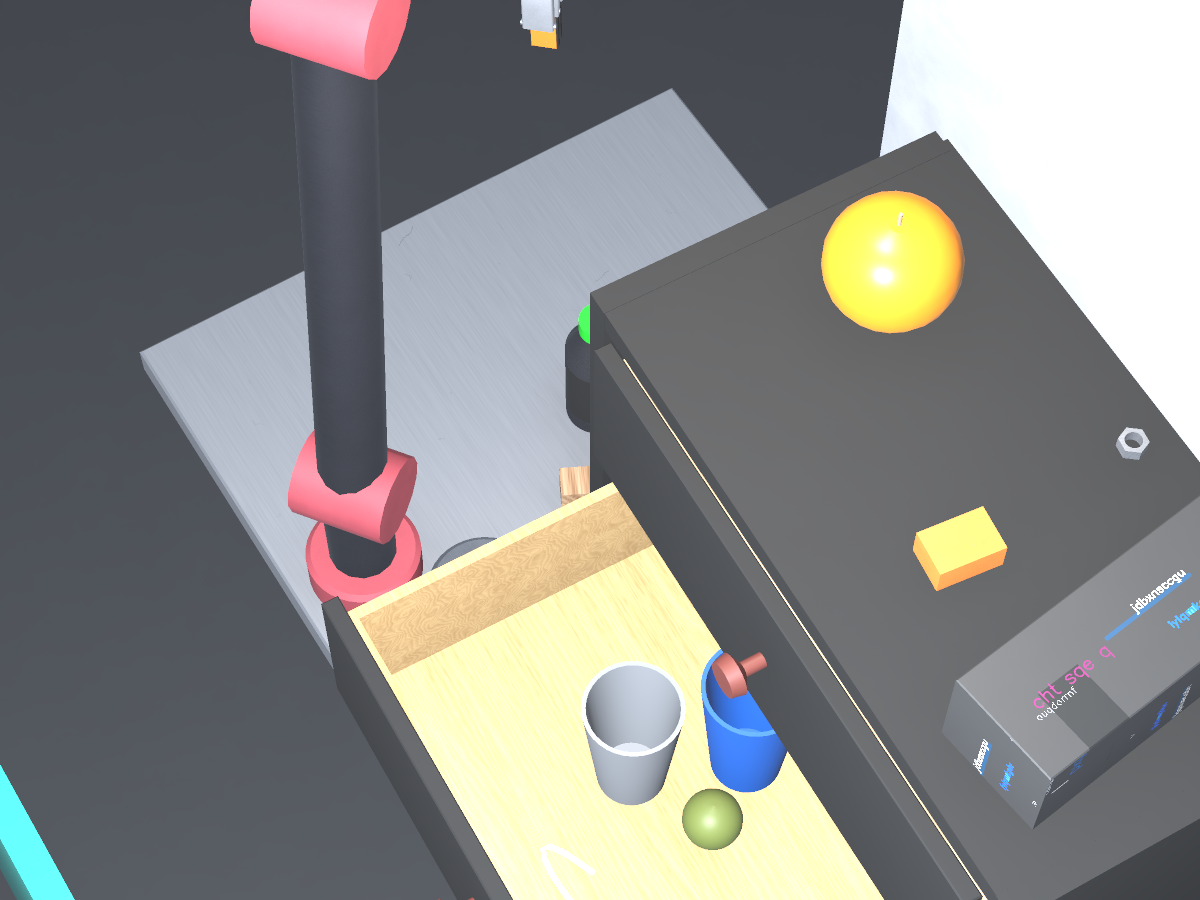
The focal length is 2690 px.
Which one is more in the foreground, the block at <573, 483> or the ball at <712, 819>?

Comparing the block at <573, 483> and the ball at <712, 819>, the smaller distance from the camera belongs to the ball.

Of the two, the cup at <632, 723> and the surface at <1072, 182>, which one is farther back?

Of the two, the cup at <632, 723> and the surface at <1072, 182>, the farther is the surface at <1072, 182>.

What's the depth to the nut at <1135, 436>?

Looking through the camera, the nut at <1135, 436> is about 1.57 m away.

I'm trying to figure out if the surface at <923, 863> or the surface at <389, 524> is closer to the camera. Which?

Between the surface at <923, 863> and the surface at <389, 524>, the lens is nearest to the surface at <923, 863>.

